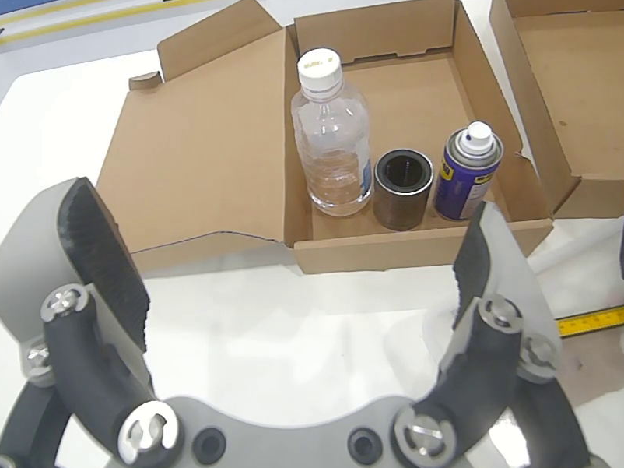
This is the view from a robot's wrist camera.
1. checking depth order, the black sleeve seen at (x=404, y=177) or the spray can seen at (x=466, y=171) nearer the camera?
Weighing the black sleeve seen at (x=404, y=177) against the spray can seen at (x=466, y=171) for camera distance, the nearer is the spray can.
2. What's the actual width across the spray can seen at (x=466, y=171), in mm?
The spray can seen at (x=466, y=171) is approximately 42 millimeters in width.
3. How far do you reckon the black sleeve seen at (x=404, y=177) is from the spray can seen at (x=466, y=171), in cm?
Taking depth into account, the black sleeve seen at (x=404, y=177) and the spray can seen at (x=466, y=171) are 5.8 centimeters apart.
